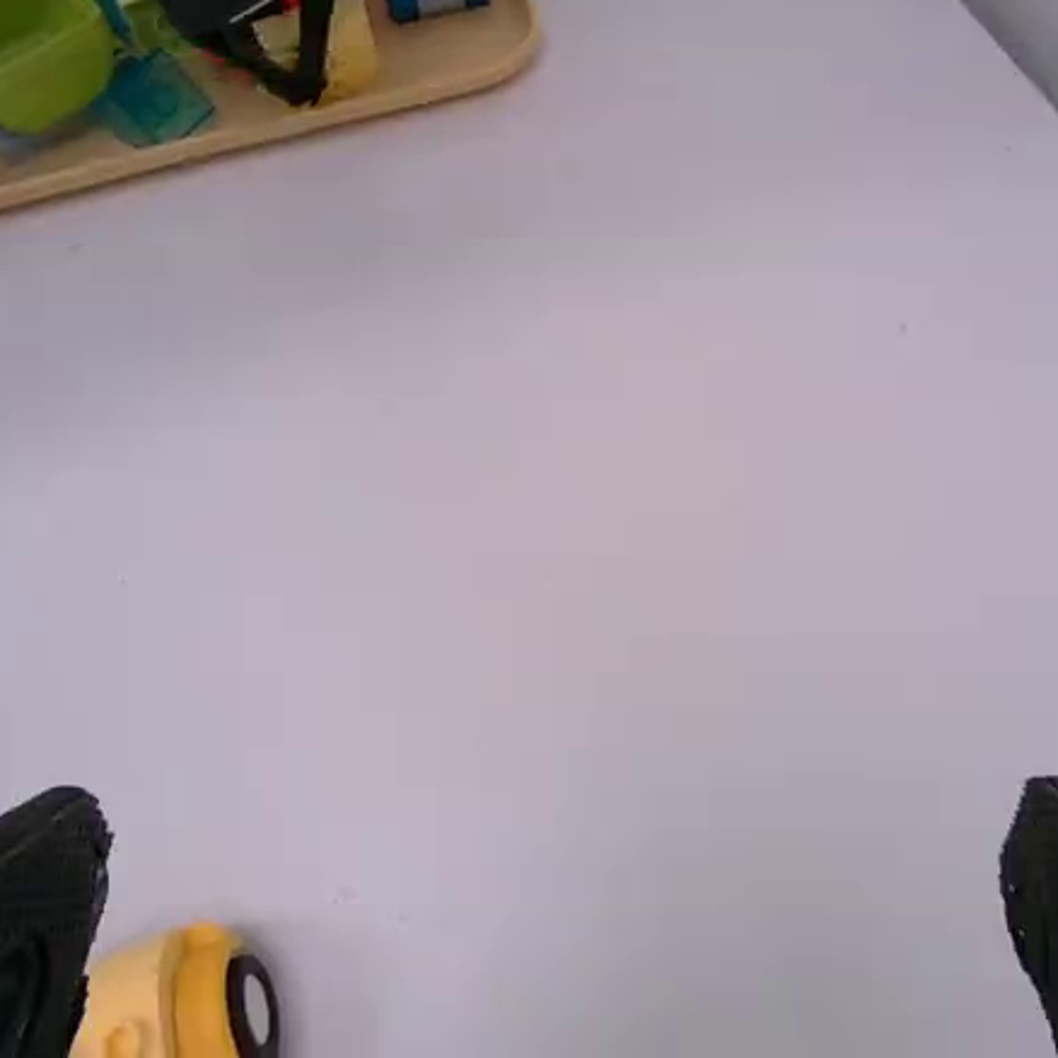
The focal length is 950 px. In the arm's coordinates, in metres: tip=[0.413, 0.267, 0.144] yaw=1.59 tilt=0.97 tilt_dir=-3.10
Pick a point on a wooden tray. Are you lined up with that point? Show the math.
Wooden tray: pixel (460, 54)
Going straight down, the gripper lands at: (597, 956)
Gap right in the picture ≈ -0.050 m
Gap up in the picture ≈ 0.359 m
Picture right, in the arm's axes = (cos(yaw), sin(yaw)) = (cos(1.59), sin(1.59)) = (-0.019, 1.000)
Picture up, in the arm's axes = (-sin(yaw), cos(yaw)) = (-1.000, -0.019)
Move = gap right × picture right + gap up × picture up = -0.050 × (-0.019, 1.000) + 0.359 × (-1.000, -0.019) = (-0.358, -0.057) m
Target = tip + move = (0.413, 0.267) + (-0.358, -0.057) = (0.055, 0.210) m
Length of the move = √((-0.358)² + (-0.057)²) = 0.363 m
Lined up (within 0.02 m)? 0.363 ≥ 0.02, so no
